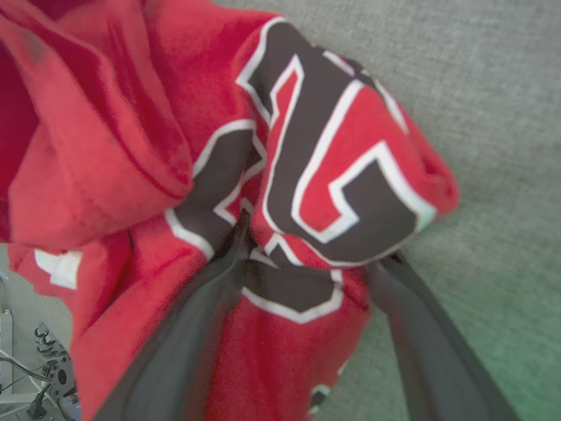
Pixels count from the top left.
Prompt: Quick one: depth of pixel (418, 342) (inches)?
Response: 2.5

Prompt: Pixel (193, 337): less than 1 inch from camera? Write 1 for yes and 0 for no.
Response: 0

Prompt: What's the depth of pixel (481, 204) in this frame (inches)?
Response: 2.8

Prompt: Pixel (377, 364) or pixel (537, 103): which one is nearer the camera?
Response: pixel (537, 103)

